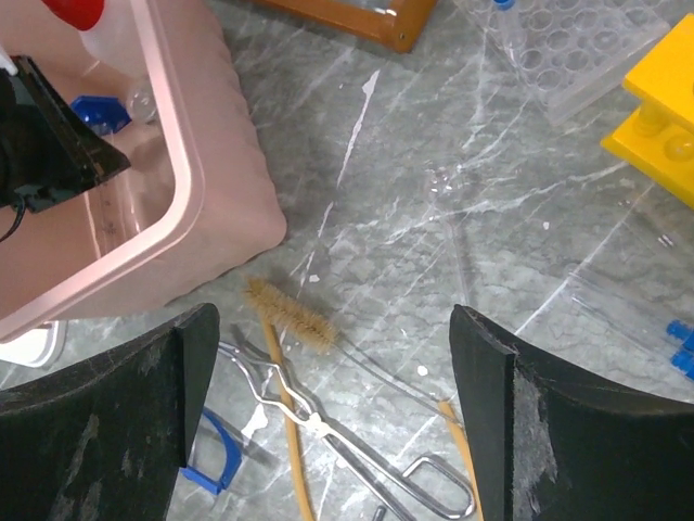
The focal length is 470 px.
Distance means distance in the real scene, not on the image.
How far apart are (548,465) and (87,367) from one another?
8.7 cm

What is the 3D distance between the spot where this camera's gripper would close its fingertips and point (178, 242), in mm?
153

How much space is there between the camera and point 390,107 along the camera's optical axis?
373 mm

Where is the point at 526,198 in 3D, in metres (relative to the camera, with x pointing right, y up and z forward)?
(0.123, 0.043, 0.321)

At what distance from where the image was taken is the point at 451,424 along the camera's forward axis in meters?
0.32

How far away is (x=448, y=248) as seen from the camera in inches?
13.38

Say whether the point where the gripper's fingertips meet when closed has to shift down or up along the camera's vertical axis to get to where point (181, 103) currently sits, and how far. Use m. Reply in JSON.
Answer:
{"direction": "up", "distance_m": 0.110}

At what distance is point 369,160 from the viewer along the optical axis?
0.38 metres

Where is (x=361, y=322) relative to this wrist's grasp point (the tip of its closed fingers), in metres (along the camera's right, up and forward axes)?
(0.016, -0.030, 0.211)

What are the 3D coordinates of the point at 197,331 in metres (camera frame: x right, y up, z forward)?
(-0.042, -0.020, 0.132)

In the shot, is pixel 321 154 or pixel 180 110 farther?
pixel 321 154

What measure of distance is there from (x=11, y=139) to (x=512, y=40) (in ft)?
1.10

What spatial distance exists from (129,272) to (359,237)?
6.55 inches

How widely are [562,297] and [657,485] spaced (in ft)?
0.89

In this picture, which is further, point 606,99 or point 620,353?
point 606,99

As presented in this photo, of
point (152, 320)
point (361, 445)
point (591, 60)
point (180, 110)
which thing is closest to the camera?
point (180, 110)

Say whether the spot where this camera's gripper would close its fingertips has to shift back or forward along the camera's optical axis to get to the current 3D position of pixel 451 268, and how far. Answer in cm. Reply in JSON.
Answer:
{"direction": "forward", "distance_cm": 18.7}

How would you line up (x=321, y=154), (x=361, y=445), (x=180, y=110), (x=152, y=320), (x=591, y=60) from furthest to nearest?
1. (x=152, y=320)
2. (x=321, y=154)
3. (x=361, y=445)
4. (x=591, y=60)
5. (x=180, y=110)

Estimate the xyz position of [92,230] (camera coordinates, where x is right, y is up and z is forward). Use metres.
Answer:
(-0.238, 0.028, 0.440)

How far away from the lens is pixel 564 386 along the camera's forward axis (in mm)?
80

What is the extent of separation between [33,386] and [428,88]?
0.34m

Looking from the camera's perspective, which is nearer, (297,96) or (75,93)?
(297,96)

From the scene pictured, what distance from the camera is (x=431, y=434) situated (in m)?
0.33

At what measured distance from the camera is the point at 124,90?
49.8 cm

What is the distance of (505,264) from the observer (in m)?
0.32

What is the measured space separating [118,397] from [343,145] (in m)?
0.33

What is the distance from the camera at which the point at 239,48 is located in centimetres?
44.8
